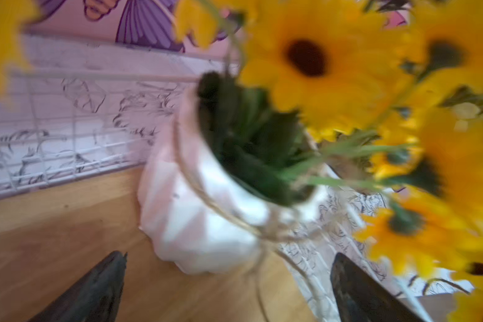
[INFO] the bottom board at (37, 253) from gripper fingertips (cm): 9.4
